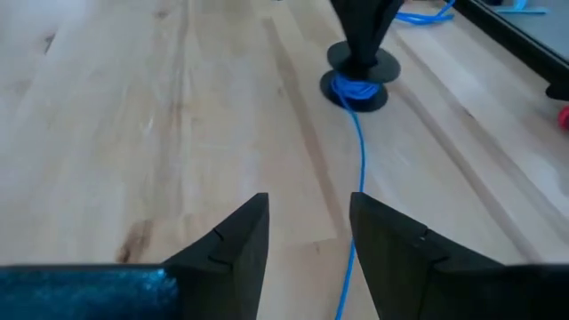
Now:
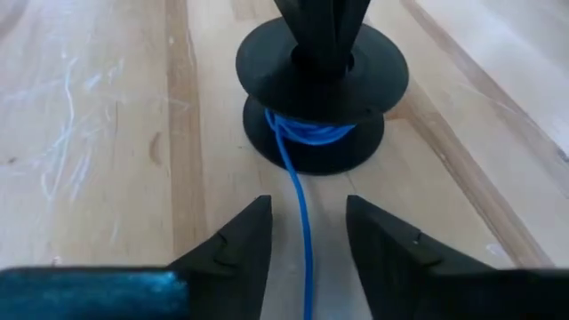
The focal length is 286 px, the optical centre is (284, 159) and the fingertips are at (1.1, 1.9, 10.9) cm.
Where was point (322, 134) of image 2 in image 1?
[362, 94]
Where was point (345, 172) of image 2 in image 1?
[373, 111]
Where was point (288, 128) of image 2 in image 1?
[345, 90]
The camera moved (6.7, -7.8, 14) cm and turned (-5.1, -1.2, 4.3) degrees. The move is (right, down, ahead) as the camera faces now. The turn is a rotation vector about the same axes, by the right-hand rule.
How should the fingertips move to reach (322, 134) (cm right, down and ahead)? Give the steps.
Same point in image 1: (362, 94)
Lens distortion: small
Without the rotation = (362, 94) rotated by (5.1, 1.2, -4.3) degrees = (364, 60)
Shift in y = 60 - 134 = -74 px
Pixels from centre = 60 - 159 = -99 px
Depth = (focal length * move down - pixels from centre * move ahead) / shift = (286 * (-7.8) - (-99) * 14) / (-74) = (-2230.8 - (-1386)) / (-74) = -844.8 / (-74) = 11.4 cm
Right of the camera = (x - centre x) * depth / focal length = (322 - 284) * 11.4 / 286 = 1.5 cm
Down from the camera = (y - centre y) * depth / focal length = (134 - 159) * 11.4 / 286 = -1.0 cm
From the fingertips = (right, down, depth) - fingertips = (1.5, -1.0, 11.4) - (1.1, 1.9, 10.9) = (0.4, -2.9, 0.5) cm
Between the fingers? no
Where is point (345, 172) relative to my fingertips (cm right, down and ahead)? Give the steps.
Same point in image 1: (373, 111)
Lens distortion: small
Without the rotation = (373, 111) rotated by (5.1, 1.2, -4.3) degrees = (377, 77)
Shift in y = 77 - 172 = -95 px
Pixels from centre = 77 - 159 = -82 px
Depth = (focal length * move down - pixels from centre * move ahead) / shift = (286 * (-7.8) - (-82) * 14) / (-95) = (-2230.8 - (-1148)) / (-95) = -1082.8 / (-95) = 11.4 cm
Right of the camera = (x - centre x) * depth / focal length = (345 - 284) * 11.4 / 286 = 2.4 cm
Down from the camera = (y - centre y) * depth / focal length = (172 - 159) * 11.4 / 286 = 0.5 cm
From the fingertips = (right, down, depth) - fingertips = (2.4, 0.5, 11.4) - (1.1, 1.9, 10.9) = (1.3, -1.4, 0.5) cm
Between the fingers? maybe
